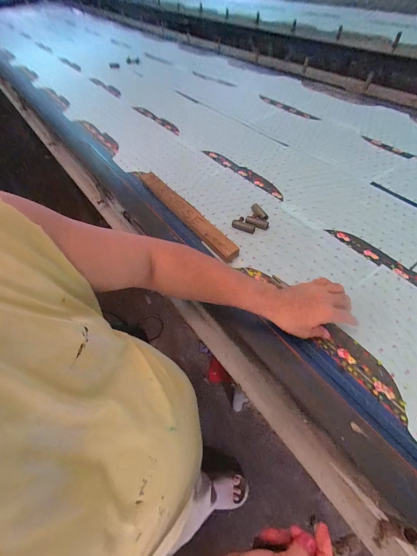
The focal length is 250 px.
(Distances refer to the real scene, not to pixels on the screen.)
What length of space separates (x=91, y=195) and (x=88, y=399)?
72.4cm

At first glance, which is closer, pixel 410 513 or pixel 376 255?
pixel 410 513

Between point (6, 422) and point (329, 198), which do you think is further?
point (329, 198)

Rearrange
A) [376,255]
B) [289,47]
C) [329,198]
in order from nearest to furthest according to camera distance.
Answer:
1. [376,255]
2. [329,198]
3. [289,47]

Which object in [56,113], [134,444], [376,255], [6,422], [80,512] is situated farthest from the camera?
[56,113]

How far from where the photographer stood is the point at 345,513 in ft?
1.181

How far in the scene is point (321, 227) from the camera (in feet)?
2.199

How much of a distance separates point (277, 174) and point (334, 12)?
5.325 feet

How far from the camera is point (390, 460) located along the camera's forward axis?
38.8 centimetres

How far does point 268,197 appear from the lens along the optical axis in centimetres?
74.8

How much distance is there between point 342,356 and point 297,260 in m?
0.238

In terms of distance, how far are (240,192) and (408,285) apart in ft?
1.638

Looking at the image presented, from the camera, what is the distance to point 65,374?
240 millimetres

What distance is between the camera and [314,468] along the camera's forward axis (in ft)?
1.287

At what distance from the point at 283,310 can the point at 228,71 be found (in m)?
1.476

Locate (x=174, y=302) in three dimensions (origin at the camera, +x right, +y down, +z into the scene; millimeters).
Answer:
(-73, 54, 541)

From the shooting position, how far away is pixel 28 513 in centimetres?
18.6

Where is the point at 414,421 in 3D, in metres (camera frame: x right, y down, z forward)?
(0.338, 0.235, 0.412)

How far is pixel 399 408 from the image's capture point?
42.4 cm

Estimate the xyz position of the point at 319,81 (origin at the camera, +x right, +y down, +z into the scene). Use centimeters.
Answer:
(55.2, -98.0, 125.0)

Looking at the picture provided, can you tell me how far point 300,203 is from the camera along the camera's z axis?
734 millimetres

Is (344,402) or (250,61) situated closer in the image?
(344,402)

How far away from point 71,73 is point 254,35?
4.169 feet
